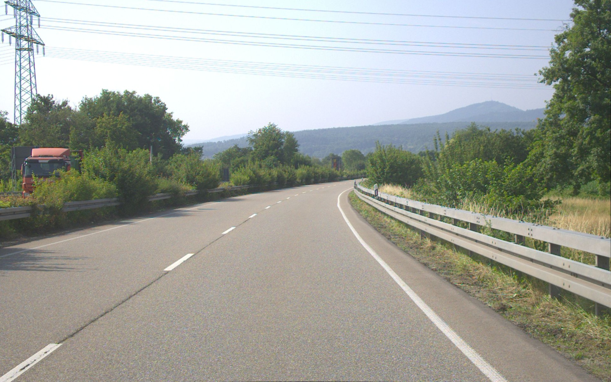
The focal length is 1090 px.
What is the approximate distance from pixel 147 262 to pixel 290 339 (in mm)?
10047

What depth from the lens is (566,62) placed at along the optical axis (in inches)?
2576

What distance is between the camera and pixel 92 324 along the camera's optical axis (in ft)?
38.1

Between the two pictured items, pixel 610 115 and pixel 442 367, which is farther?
pixel 610 115

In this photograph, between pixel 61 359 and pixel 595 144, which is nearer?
pixel 61 359

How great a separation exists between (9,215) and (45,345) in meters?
17.8

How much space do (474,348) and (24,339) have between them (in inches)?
169

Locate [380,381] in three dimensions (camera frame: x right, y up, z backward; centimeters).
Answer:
(58, -145, -819)

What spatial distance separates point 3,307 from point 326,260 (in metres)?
8.55

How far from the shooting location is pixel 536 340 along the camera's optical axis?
1060 cm

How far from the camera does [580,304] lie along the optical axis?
40.4 ft

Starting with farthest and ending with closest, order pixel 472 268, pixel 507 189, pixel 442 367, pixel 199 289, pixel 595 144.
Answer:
pixel 595 144, pixel 507 189, pixel 472 268, pixel 199 289, pixel 442 367

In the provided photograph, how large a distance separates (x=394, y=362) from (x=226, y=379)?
1.56m

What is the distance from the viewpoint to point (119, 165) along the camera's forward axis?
43.7m

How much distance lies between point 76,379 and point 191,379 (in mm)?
886

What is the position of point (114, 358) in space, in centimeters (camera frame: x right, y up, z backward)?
(-162, -145, -930)

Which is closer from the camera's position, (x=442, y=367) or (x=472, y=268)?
(x=442, y=367)

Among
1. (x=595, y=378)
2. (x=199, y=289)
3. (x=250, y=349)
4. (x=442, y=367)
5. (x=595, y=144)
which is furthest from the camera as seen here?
(x=595, y=144)

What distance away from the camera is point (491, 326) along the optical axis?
11.5 metres

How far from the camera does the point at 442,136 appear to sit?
2044 inches

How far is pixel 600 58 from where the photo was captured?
65276mm

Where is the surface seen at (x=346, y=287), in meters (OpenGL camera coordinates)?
(0.61, -1.43, -15.62)

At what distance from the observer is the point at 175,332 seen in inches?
428
